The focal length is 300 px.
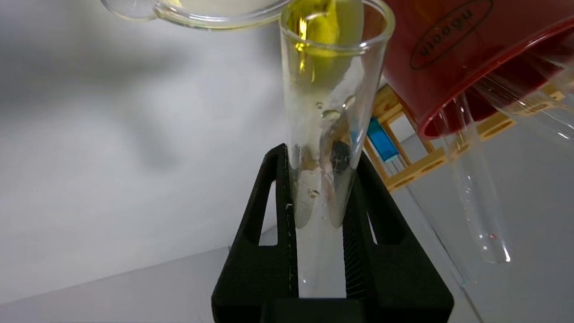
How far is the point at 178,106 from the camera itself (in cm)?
19.9

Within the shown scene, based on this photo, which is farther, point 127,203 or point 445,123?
point 127,203

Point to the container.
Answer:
(195,9)

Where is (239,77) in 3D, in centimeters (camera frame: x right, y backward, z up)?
(-3.1, -19.9, 5.5)

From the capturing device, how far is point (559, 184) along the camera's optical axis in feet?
1.20

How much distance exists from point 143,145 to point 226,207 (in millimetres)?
236

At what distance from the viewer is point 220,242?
2.130ft

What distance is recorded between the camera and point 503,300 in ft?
1.33

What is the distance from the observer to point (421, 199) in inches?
18.85

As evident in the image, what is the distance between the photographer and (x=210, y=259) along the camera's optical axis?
2.174 ft

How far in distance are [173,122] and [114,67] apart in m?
0.06

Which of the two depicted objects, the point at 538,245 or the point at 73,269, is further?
the point at 73,269

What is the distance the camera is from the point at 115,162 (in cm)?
22.7

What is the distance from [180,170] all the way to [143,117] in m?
0.10

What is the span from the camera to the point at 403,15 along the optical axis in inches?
5.21

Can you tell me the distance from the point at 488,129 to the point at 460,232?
0.27 m

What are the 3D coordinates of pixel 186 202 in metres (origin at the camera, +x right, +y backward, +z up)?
(-0.120, -0.362, -0.049)
